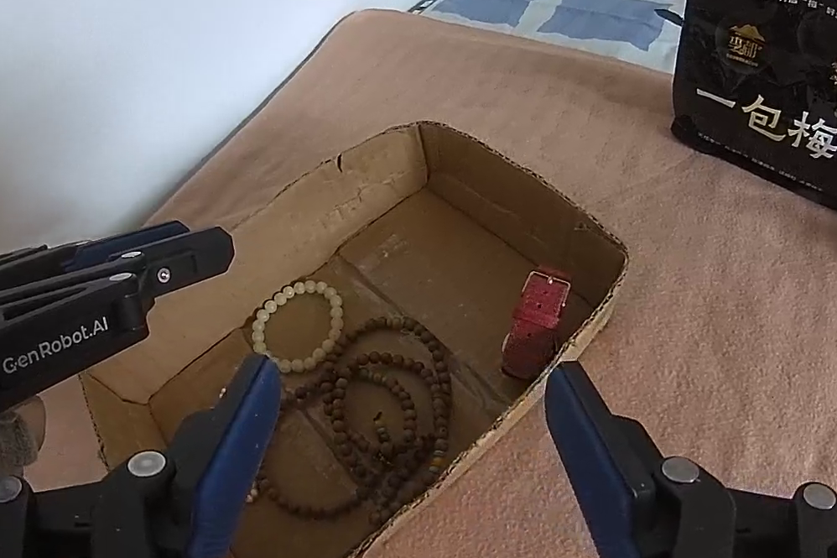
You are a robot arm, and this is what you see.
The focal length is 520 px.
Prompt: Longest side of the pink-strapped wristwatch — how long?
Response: 5.2 cm

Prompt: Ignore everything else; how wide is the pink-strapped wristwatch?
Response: 2.4 cm

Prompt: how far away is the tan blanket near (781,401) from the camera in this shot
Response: 22.1 cm

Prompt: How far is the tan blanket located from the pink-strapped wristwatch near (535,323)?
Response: 16.2 cm

